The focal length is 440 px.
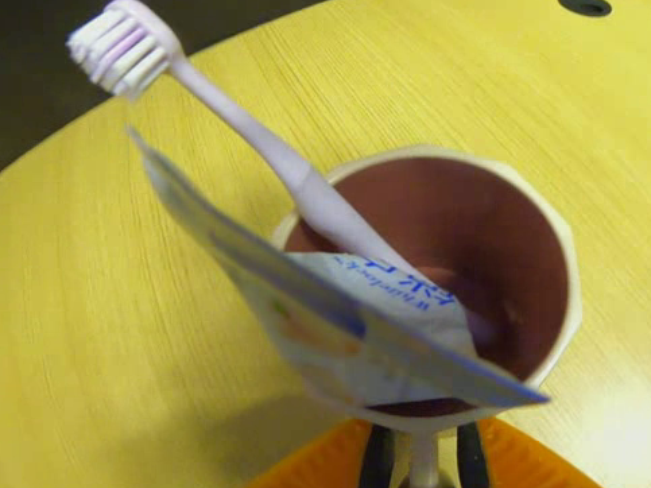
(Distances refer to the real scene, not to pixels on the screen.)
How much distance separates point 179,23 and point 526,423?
0.37 meters

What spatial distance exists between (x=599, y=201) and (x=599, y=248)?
0.110 feet

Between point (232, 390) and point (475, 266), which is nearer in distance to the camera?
point (475, 266)

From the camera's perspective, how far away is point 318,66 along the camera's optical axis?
0.30 meters

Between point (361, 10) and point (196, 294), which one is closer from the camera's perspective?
point (196, 294)

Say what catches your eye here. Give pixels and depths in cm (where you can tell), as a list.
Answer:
- beige cup (512,194): 9.9 cm
- white toothbrush (202,93)
- toothpaste tube (324,302)

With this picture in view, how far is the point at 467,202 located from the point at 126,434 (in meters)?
0.23

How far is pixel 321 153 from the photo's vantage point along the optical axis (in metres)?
0.26

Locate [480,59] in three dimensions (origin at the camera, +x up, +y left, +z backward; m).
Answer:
(0.152, -0.105, -0.270)

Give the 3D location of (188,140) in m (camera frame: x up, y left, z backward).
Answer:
(0.082, 0.103, -0.295)

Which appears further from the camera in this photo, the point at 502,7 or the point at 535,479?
the point at 502,7

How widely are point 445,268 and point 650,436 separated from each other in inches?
5.70

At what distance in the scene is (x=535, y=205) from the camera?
94 millimetres

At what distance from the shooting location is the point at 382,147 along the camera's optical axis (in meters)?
0.25

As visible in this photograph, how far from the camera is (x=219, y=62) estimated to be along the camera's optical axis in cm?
32.9

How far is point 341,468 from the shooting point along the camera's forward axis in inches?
4.10

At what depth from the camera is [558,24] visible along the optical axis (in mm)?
272

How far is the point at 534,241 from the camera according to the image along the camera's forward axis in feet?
0.33
